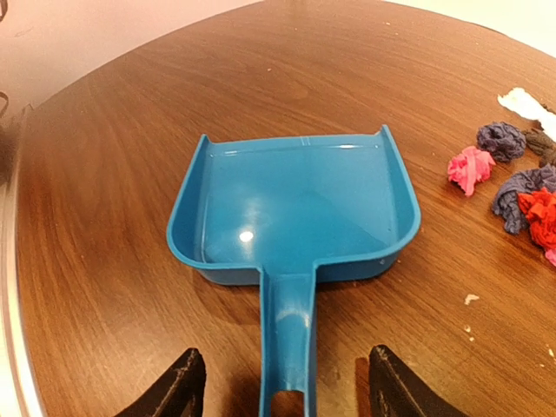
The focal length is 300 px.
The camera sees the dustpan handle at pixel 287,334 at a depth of 4.2 inches.
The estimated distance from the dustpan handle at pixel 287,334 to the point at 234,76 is 10.2 inches.
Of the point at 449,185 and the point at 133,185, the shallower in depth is the point at 449,185.
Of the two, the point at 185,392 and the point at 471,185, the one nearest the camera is the point at 185,392.
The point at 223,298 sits 5.1 inches from the camera.
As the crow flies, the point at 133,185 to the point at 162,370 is 5.1 inches.
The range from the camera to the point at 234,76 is 11.1 inches.
